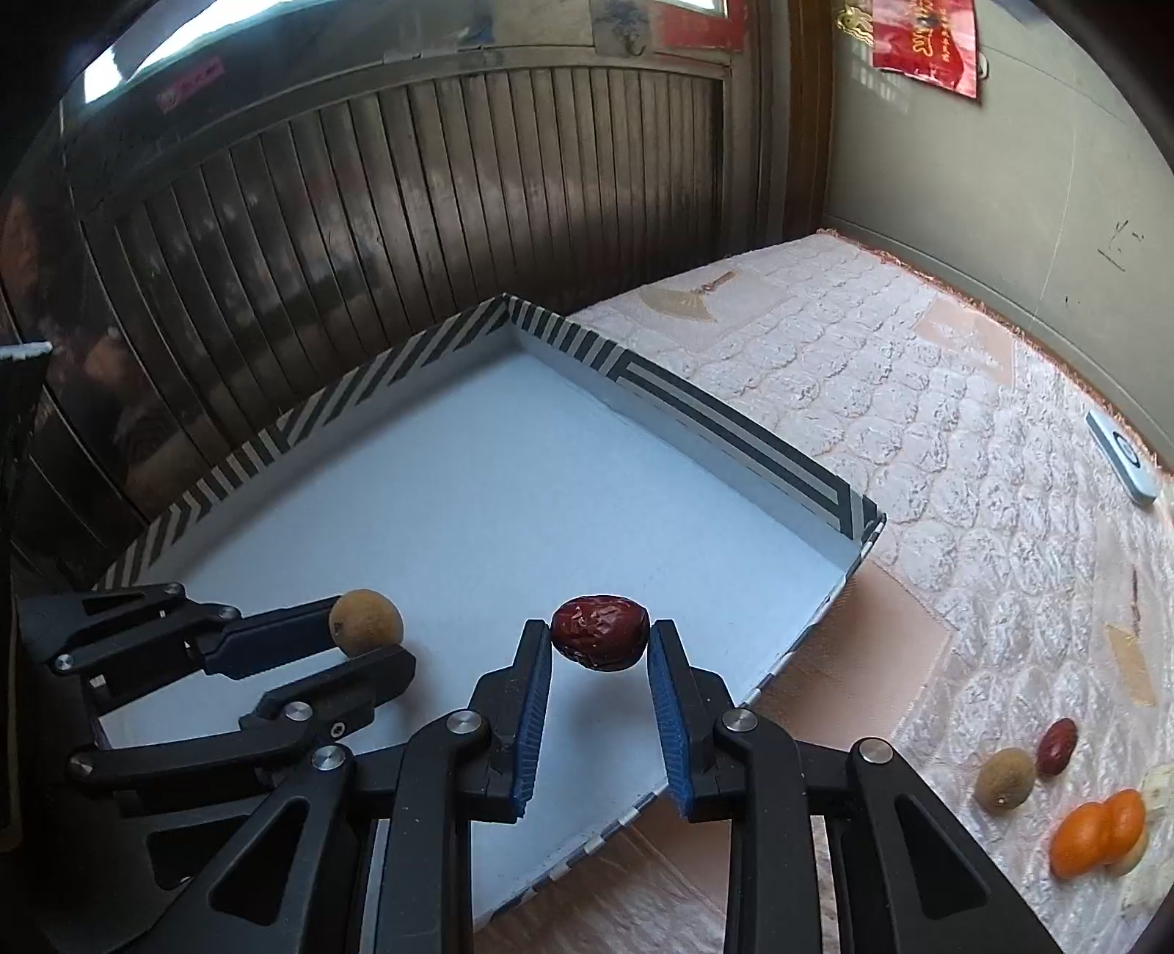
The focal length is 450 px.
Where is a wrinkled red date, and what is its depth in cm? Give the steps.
Location: (599, 641)
Opposite edges: (593, 670), (605, 595)
Apparent size = √((605 - 593)² + (670 - 595)²) = 76 px
True size ≈ 2.1 cm
Distance = focal length · true size / apparent size = 450 · 2.1 / 76 = 12.4 cm
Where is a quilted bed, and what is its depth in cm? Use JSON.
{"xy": [954, 456], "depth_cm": 18.7}
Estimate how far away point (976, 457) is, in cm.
18.5
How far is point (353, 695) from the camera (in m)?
0.104
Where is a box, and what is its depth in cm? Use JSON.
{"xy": [734, 434], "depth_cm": 16.7}
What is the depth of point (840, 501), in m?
0.141
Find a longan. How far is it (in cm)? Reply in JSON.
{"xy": [366, 621], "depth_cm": 13.1}
